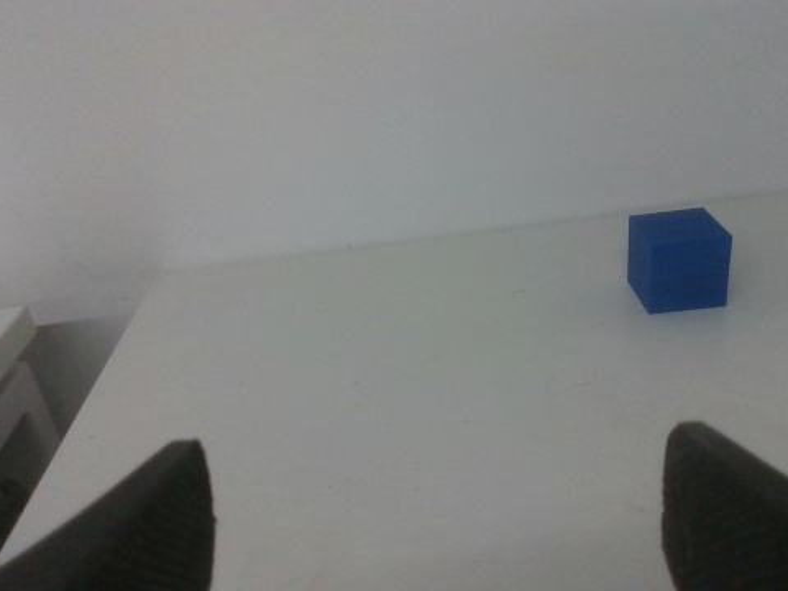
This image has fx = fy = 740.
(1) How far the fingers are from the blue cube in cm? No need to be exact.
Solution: ~39 centimeters.
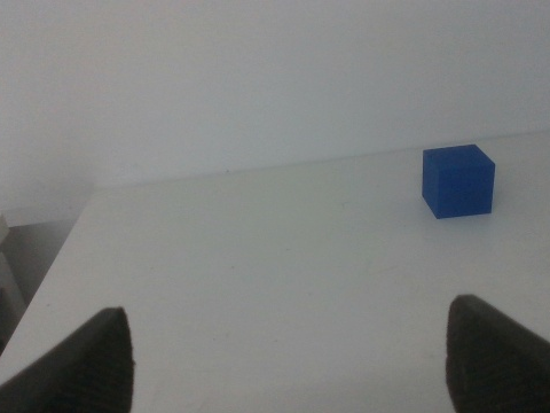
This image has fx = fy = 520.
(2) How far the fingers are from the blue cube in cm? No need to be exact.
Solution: ~39 centimeters.
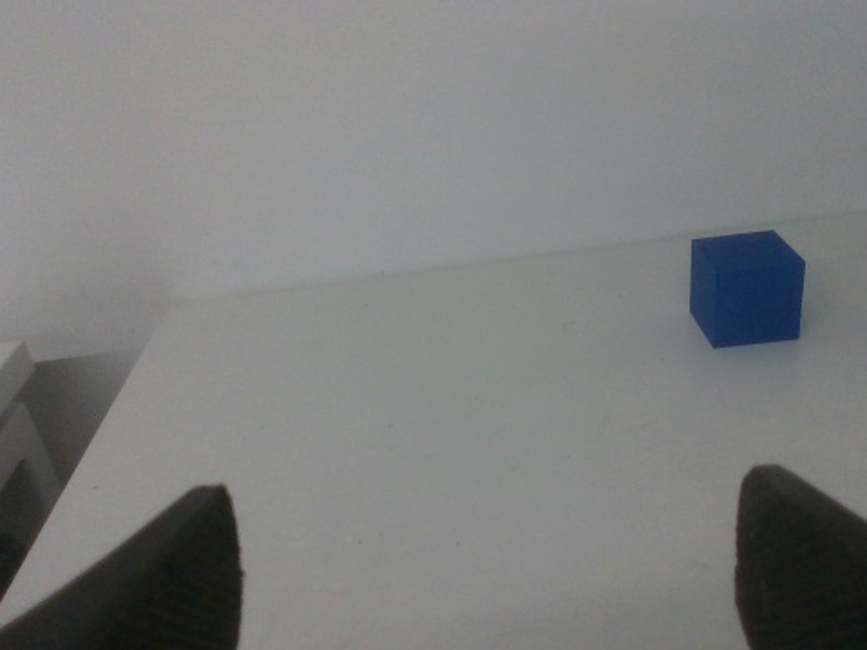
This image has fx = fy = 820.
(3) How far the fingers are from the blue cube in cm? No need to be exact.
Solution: ~39 centimeters.
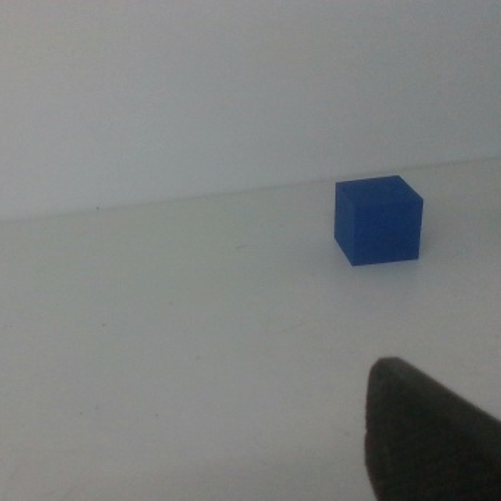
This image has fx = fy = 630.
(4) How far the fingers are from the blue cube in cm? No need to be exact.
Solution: ~39 centimeters.
